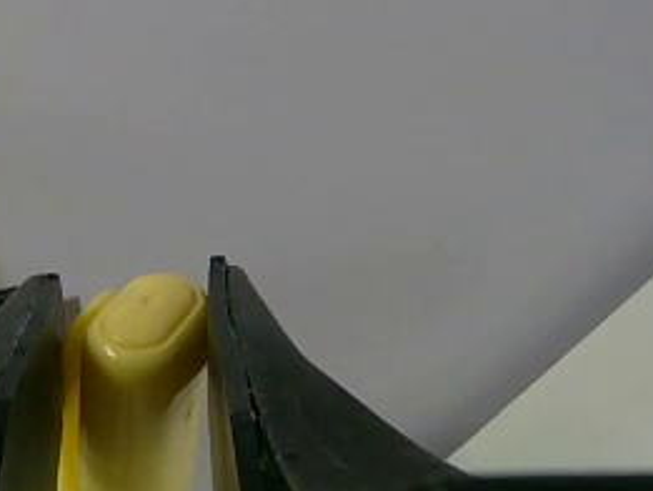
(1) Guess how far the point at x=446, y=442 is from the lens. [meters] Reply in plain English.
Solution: The point at x=446, y=442 sits 0.739 meters from the camera.
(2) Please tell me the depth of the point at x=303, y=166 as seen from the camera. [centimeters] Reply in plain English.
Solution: The distance from the camera to the point at x=303, y=166 is 65.5 centimeters.
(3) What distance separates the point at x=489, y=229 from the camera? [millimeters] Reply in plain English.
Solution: The point at x=489, y=229 sits 673 millimeters from the camera.
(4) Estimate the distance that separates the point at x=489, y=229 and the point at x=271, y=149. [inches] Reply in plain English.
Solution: The 3D distance between the point at x=489, y=229 and the point at x=271, y=149 comes to 6.0 inches.
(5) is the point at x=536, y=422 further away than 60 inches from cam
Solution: nope
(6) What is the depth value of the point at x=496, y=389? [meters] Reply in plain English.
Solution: The camera sees the point at x=496, y=389 at a depth of 0.723 meters.
